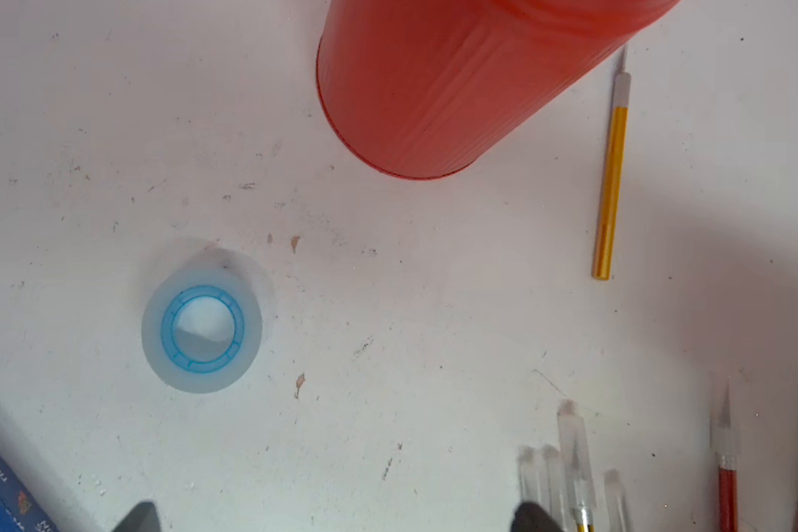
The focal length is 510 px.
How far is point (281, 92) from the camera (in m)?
0.256
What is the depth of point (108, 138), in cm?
23.8
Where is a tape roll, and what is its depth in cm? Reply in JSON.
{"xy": [198, 363], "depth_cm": 21.5}
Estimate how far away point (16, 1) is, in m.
0.240
